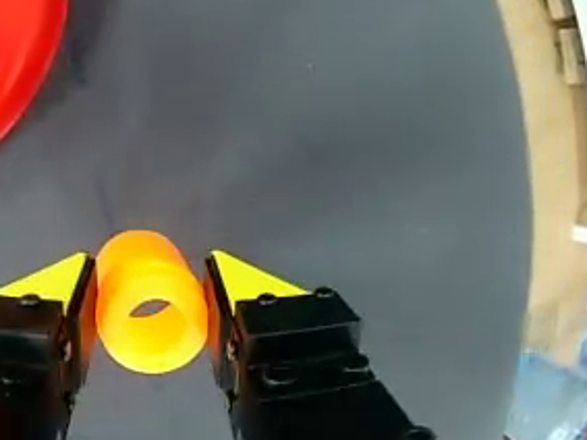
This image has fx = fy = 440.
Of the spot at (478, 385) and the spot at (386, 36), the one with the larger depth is the spot at (478, 385).
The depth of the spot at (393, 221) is 0.195 metres.
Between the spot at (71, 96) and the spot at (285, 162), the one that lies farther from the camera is the spot at (285, 162).
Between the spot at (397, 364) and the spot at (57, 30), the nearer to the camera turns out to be the spot at (57, 30).
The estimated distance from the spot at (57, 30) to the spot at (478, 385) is 0.286 metres.
